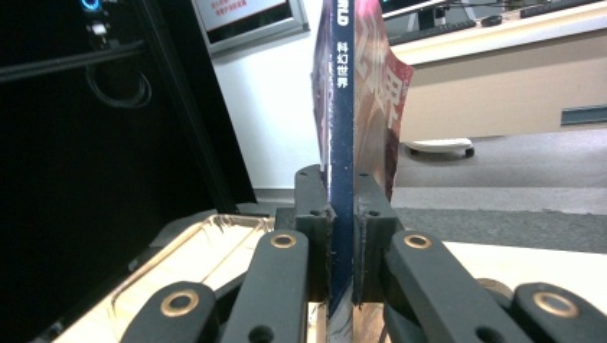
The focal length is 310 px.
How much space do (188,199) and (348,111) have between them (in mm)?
1807

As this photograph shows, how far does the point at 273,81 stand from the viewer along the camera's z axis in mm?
1643

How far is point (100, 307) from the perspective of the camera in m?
0.500

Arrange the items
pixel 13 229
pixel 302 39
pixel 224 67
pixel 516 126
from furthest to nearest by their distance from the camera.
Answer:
pixel 224 67, pixel 302 39, pixel 516 126, pixel 13 229

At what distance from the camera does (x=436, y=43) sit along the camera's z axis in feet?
4.368

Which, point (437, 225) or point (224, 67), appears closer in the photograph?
point (437, 225)

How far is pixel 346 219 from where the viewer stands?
0.084m

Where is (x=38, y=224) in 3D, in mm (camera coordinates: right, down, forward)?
(-1005, 200, 1179)

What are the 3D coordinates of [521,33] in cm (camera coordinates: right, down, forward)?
(79.0, -50.0, 112.7)

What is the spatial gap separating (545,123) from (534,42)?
1.071 feet

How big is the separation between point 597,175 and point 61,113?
7.807 ft

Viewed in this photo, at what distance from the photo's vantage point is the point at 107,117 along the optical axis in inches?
54.96

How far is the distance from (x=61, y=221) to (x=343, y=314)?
153.1 centimetres

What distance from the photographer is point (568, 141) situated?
1772mm

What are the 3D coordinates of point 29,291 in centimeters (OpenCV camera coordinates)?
(-101.4, 44.6, 115.4)

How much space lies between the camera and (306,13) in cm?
146.3

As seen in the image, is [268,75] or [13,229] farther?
[268,75]

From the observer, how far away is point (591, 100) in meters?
1.150

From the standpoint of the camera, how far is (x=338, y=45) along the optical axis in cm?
8.3

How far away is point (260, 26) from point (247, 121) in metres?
0.518

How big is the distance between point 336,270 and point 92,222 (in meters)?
1.581

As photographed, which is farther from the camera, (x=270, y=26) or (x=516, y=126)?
(x=270, y=26)

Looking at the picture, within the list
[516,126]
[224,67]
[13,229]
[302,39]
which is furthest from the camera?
[224,67]
